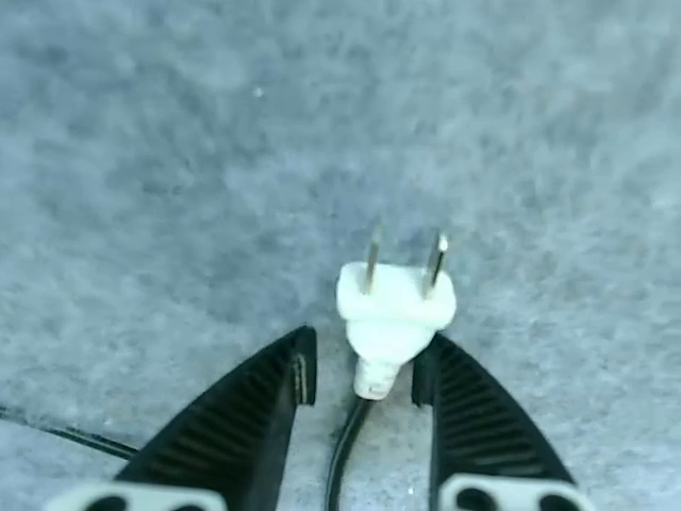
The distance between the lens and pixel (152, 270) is 11 cm.
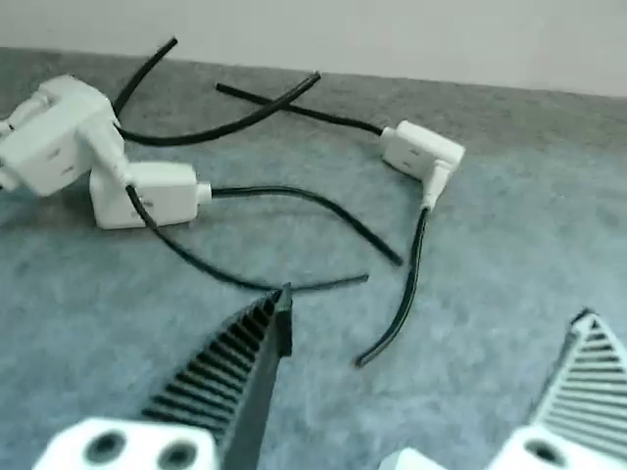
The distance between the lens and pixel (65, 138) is 20 cm.
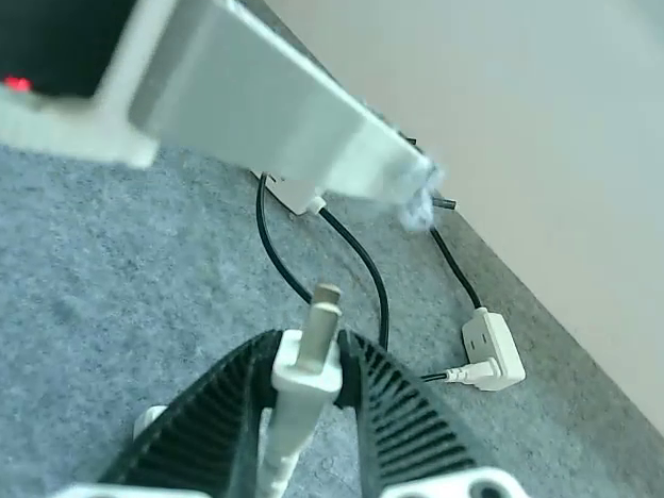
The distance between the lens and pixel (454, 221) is 42 cm.
